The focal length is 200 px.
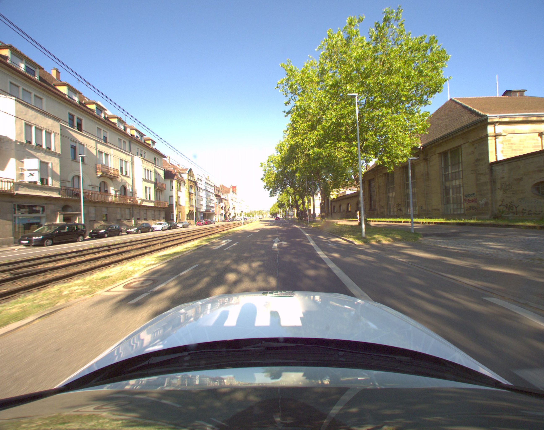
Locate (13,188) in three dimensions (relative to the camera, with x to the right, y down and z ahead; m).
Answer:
(-22.97, -2.20, 17.86)

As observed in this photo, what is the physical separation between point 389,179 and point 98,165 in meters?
40.3

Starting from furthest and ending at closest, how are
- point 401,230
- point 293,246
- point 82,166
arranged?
point 82,166 > point 401,230 > point 293,246

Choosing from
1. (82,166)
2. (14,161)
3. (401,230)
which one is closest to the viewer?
(401,230)

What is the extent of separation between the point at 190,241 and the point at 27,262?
7.45 meters

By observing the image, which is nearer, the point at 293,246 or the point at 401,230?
the point at 293,246

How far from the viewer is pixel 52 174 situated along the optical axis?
21.0m

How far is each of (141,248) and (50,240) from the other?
11.2m

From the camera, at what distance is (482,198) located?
16.7 meters

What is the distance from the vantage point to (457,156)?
19.1 m

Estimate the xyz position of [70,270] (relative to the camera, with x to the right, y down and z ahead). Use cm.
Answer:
(-731, 198, 724)

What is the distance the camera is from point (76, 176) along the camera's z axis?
24.5 meters

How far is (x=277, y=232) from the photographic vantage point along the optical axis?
21440 millimetres

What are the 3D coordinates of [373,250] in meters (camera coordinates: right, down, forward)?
(4.57, 1.68, 9.50)

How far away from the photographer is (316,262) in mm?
7002

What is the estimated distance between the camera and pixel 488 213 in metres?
16.3

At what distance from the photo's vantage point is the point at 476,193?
17.2m

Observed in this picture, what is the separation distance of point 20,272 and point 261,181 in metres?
43.3

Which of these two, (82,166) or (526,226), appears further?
(82,166)

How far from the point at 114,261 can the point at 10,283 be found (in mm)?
3073

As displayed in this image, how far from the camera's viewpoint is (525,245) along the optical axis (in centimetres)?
756

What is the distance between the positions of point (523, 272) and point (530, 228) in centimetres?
980
